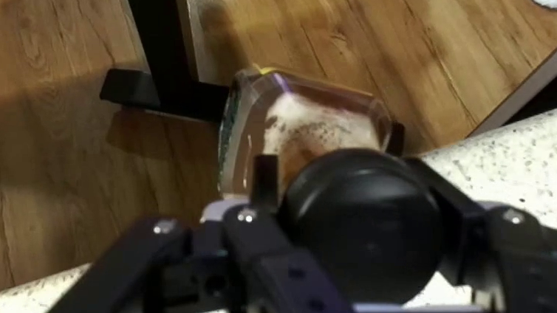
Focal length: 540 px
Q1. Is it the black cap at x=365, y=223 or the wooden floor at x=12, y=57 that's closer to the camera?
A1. The black cap.

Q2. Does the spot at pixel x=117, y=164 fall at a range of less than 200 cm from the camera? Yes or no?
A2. Yes.

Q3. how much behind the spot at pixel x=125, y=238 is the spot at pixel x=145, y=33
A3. Approx. 76.0 cm.

